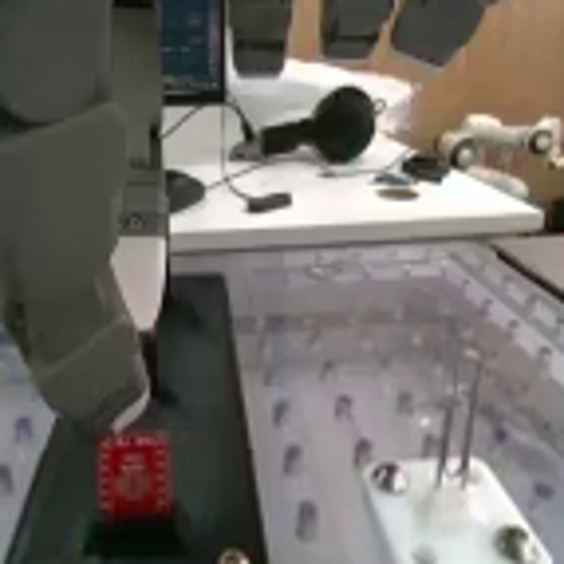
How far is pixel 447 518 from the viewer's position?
15.5 centimetres

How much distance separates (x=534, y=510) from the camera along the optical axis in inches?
6.74

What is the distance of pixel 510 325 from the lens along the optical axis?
0.908 ft

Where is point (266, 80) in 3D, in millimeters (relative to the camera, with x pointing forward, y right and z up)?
(1001, -30, 283)

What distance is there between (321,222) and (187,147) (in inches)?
19.73

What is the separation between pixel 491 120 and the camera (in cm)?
247.4

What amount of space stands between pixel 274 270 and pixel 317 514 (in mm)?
181

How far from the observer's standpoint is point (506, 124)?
8.965 feet

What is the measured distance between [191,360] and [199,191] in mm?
531

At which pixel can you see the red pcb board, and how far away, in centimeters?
(136, 475), 14.2 centimeters

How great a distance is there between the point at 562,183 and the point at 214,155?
2440 millimetres

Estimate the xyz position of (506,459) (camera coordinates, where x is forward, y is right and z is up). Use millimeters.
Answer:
(191, 75, -45)

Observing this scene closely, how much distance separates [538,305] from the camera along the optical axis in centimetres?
29.5

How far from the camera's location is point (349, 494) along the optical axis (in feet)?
0.569

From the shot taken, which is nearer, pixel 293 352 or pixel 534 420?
pixel 534 420

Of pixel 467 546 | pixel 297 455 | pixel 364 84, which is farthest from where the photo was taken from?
pixel 364 84

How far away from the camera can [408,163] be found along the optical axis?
2.932ft

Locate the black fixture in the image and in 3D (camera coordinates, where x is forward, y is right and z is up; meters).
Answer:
(203, 380), at (0.211, -0.031, -0.029)

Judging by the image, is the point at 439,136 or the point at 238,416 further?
the point at 439,136
